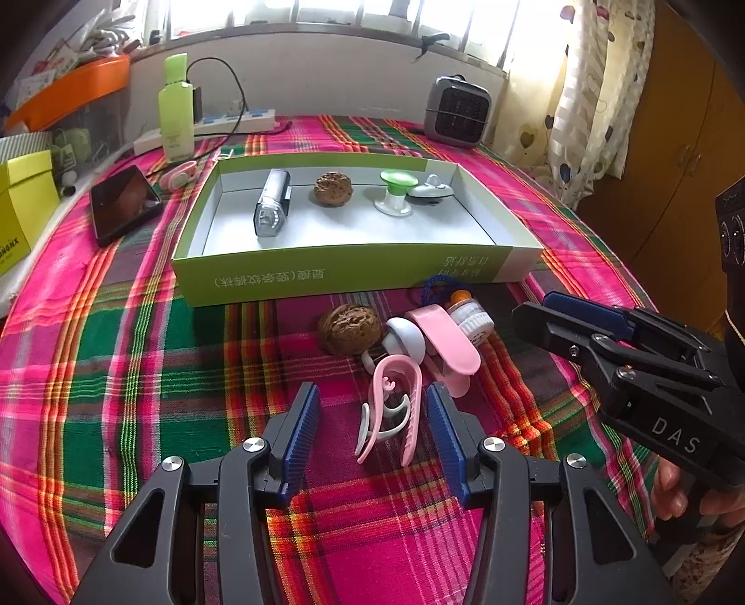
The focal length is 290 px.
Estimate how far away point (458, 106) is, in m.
0.388
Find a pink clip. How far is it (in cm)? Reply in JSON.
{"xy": [461, 360], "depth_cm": 12.4}
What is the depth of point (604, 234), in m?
0.817
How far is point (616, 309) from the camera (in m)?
0.116
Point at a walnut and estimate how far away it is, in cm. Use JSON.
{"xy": [332, 187], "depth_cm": 20.9}
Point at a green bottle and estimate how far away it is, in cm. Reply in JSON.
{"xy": [182, 144], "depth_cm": 26.3}
